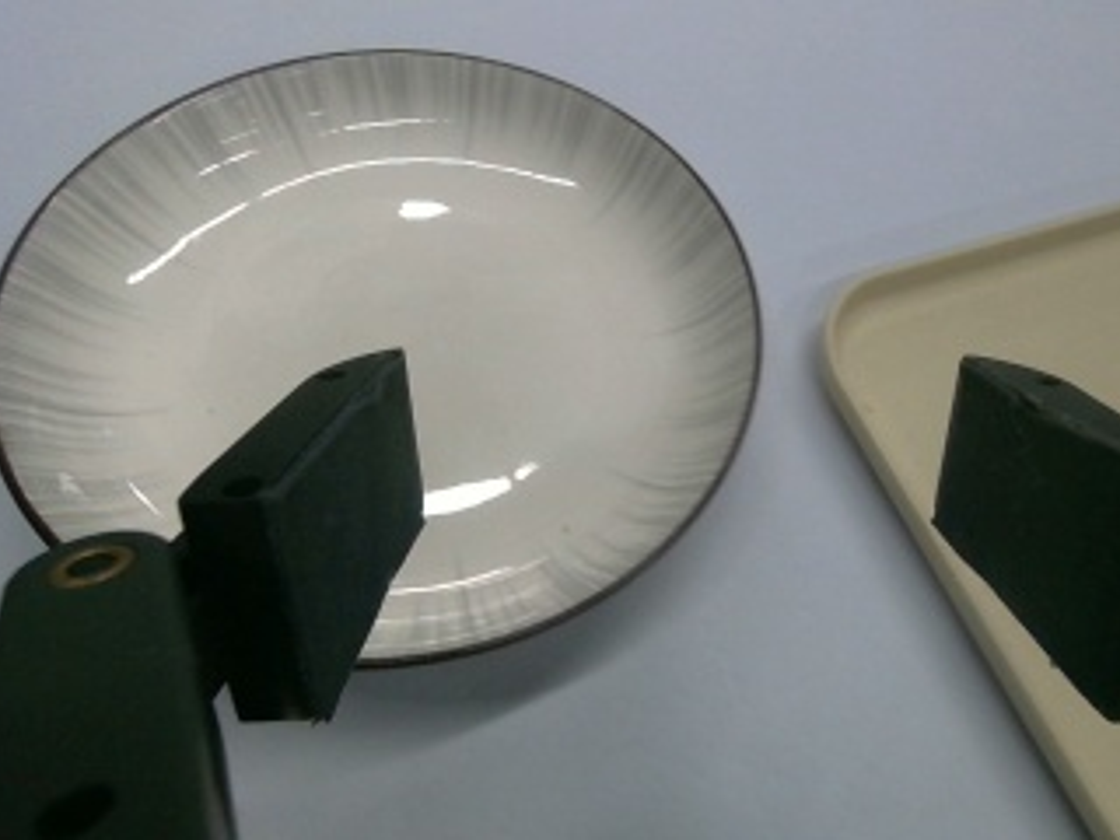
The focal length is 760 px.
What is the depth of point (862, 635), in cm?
19.1
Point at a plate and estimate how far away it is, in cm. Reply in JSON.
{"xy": [369, 201], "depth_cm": 22.7}
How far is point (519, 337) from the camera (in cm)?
21.4
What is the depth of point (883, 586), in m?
0.199
